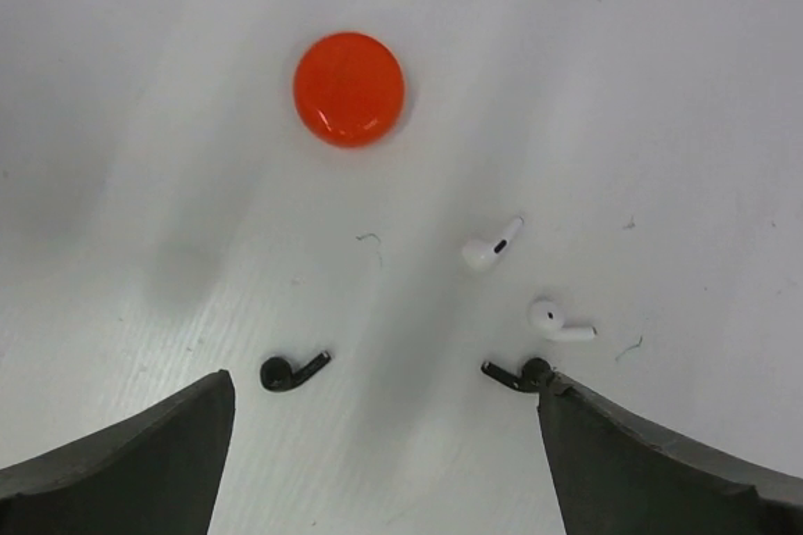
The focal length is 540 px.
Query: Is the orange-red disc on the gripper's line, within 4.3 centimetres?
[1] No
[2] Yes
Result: [2] Yes
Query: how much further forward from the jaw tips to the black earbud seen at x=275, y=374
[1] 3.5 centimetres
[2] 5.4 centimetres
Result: [2] 5.4 centimetres
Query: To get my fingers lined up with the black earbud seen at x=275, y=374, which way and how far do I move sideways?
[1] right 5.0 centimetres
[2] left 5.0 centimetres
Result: [2] left 5.0 centimetres
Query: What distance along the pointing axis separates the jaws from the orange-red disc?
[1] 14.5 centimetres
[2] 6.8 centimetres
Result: [1] 14.5 centimetres
